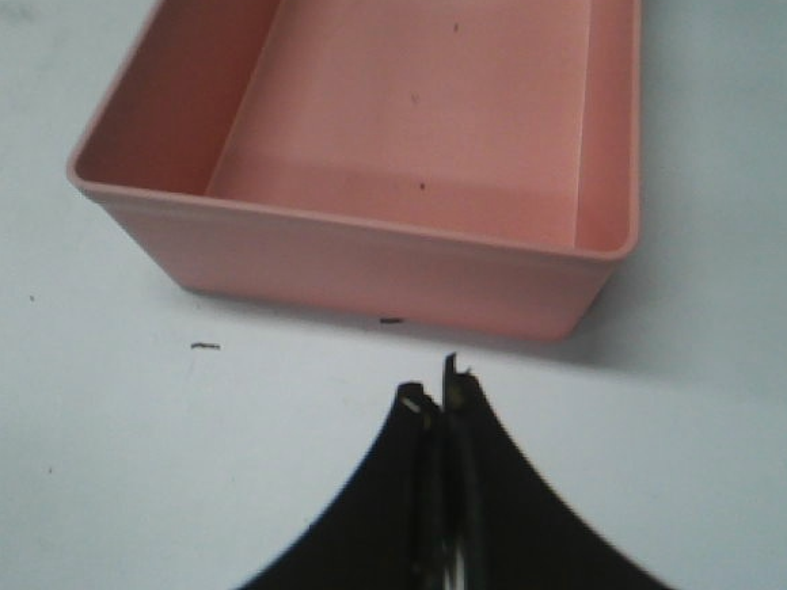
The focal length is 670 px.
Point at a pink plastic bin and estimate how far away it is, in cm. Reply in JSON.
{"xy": [405, 115], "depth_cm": 42.9}
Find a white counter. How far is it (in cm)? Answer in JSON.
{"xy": [759, 210], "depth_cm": 39.6}
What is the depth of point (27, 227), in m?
0.391
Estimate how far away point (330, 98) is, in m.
0.436
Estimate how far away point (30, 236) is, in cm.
38.8
